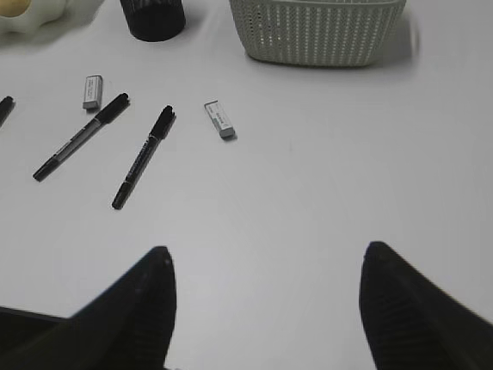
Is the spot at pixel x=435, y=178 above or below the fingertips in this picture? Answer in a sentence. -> In the picture, the spot at pixel x=435, y=178 is above the fingertips.
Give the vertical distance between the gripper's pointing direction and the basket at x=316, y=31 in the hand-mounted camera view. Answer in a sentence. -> In the tool frame, the up-or-down offset from the tool line to the basket is 1.6 inches up.
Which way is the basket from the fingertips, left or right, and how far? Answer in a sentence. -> The off-center distance of the basket from the gripper centerline is 2.3 inches right.
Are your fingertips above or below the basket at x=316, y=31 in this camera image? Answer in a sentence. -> The fingertips appear below the basket at x=316, y=31 in the camera image.
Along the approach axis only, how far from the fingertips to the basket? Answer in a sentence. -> The approach-axis offset between the TCP and the basket is 15.9 inches.
